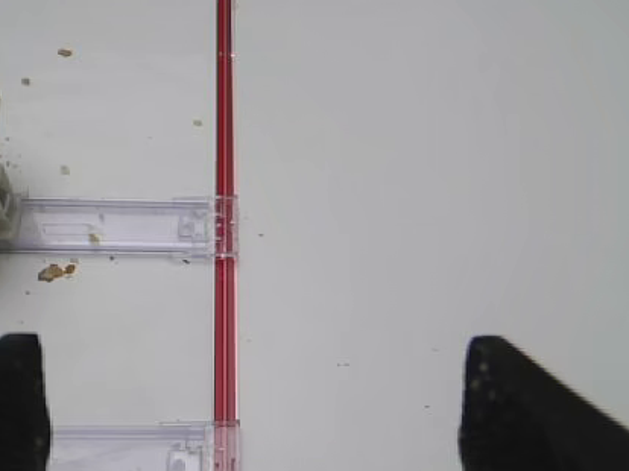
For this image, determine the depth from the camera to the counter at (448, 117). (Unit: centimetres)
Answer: Its depth is about 47.3 centimetres.
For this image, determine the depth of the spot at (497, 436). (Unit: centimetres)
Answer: Its depth is about 10.6 centimetres.
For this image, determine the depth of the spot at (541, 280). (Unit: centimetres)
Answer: Its depth is about 41.6 centimetres.
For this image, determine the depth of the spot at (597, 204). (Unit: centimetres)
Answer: Its depth is about 45.0 centimetres.
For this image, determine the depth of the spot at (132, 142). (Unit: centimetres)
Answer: Its depth is about 42.6 centimetres.
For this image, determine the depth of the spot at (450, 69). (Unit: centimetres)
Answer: Its depth is about 49.9 centimetres.
